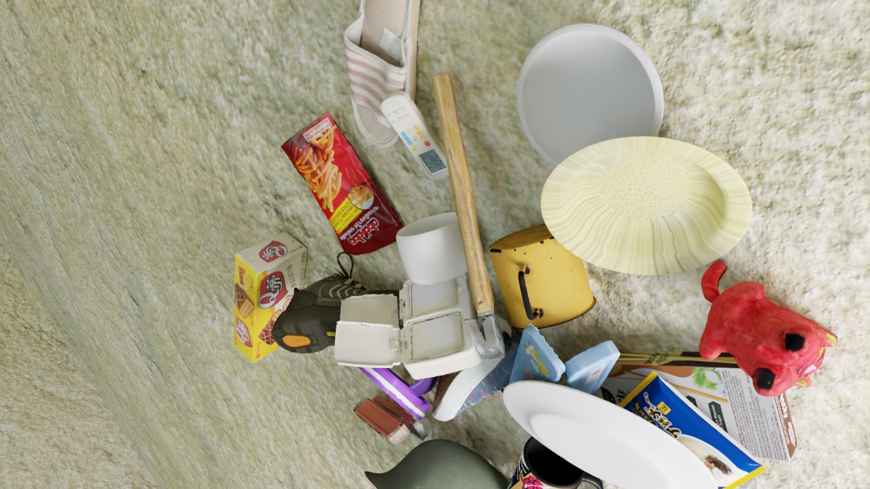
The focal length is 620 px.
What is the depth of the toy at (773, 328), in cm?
57.7
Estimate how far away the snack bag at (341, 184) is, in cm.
92.4
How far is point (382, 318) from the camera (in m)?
0.765
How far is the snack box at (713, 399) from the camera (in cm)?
66.9
